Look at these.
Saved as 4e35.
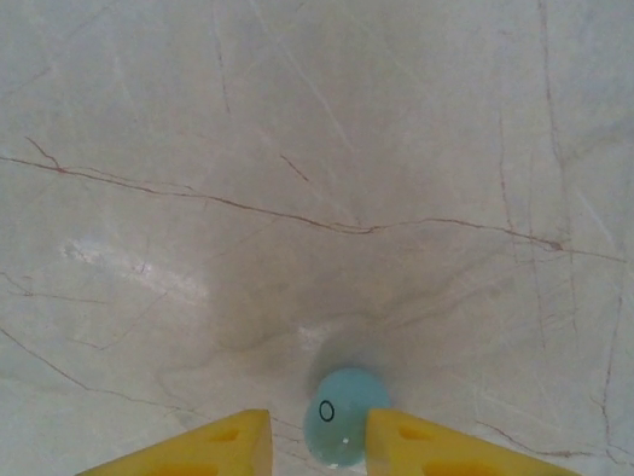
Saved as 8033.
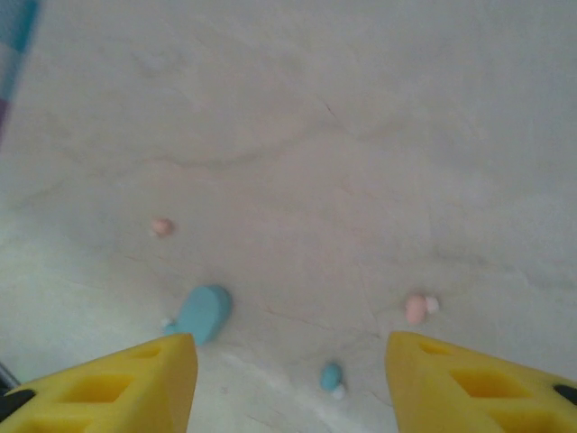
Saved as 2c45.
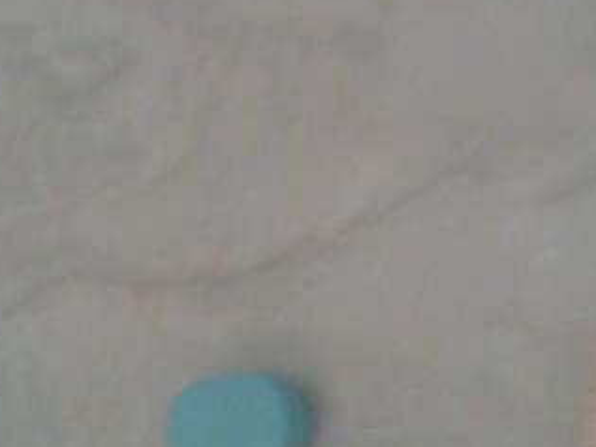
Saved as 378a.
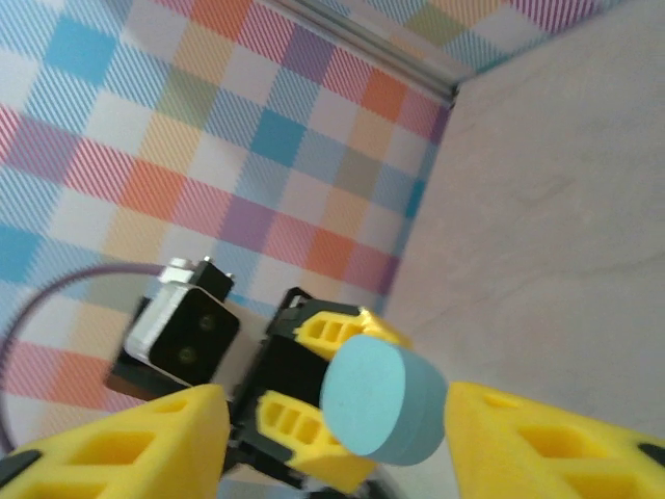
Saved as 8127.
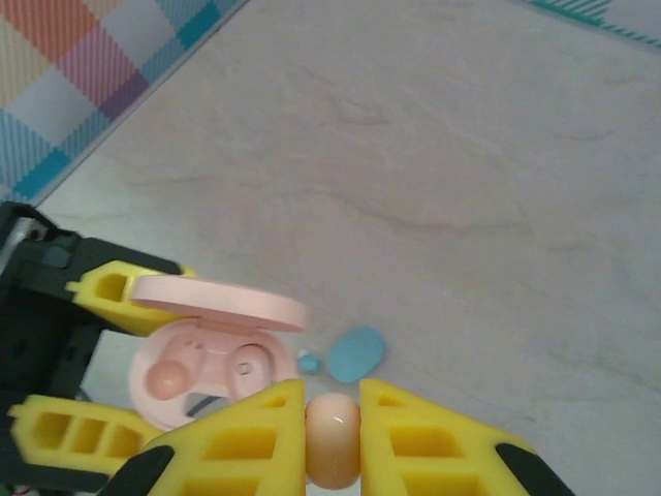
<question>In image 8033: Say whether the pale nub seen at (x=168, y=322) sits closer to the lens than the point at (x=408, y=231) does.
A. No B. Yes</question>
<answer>A</answer>
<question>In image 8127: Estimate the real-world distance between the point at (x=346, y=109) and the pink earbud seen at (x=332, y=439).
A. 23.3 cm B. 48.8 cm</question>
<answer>B</answer>
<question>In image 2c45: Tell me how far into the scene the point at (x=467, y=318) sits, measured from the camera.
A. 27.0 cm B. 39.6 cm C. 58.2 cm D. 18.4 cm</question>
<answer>A</answer>
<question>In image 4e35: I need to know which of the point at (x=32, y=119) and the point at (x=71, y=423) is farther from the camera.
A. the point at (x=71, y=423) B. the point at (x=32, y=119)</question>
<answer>A</answer>
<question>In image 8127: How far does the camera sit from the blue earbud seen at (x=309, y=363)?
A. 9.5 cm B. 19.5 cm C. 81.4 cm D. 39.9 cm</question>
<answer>D</answer>
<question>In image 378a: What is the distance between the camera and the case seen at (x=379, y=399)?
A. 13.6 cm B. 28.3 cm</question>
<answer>A</answer>
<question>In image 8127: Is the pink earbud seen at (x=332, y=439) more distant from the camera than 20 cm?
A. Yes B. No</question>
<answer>B</answer>
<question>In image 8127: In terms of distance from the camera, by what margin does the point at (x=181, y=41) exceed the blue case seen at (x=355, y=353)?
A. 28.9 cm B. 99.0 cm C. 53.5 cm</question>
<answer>A</answer>
